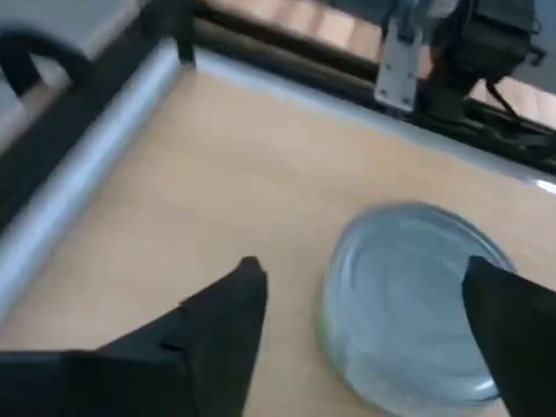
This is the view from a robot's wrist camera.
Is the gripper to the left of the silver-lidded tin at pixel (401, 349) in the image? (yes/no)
yes
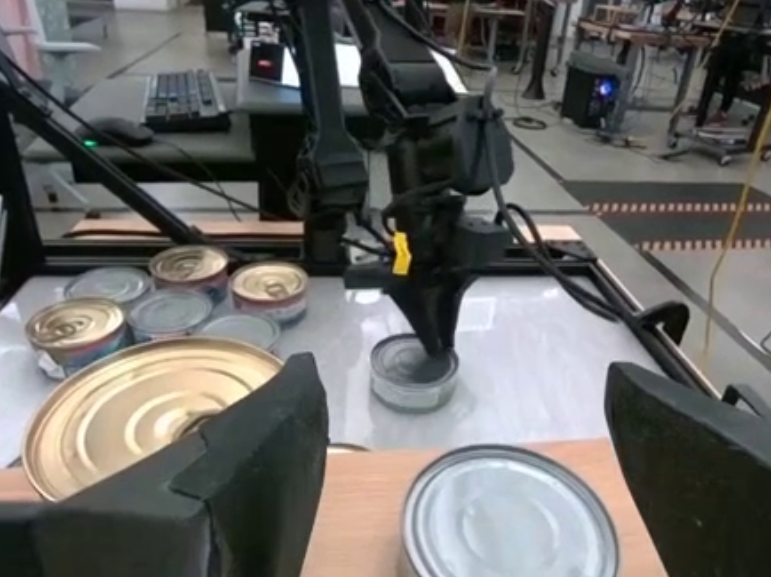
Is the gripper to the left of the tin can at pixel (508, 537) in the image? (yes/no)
yes
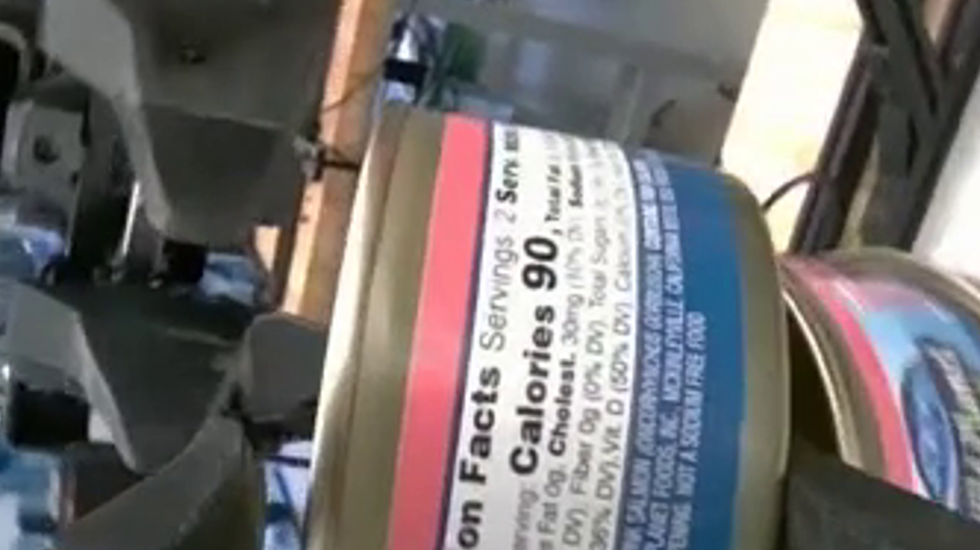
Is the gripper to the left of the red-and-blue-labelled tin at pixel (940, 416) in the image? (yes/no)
yes
